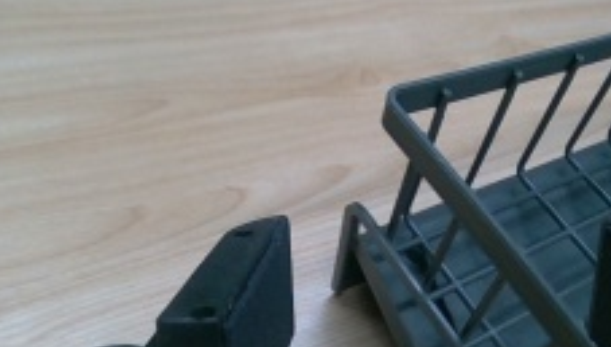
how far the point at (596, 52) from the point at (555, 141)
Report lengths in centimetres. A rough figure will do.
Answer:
12 cm
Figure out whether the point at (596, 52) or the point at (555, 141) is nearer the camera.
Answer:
the point at (596, 52)
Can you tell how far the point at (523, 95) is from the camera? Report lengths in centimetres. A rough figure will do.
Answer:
33 cm
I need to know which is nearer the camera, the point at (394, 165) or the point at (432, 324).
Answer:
the point at (432, 324)
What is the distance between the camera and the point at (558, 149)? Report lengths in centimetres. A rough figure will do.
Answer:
30 cm
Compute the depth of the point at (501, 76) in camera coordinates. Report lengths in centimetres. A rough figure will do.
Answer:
17 cm
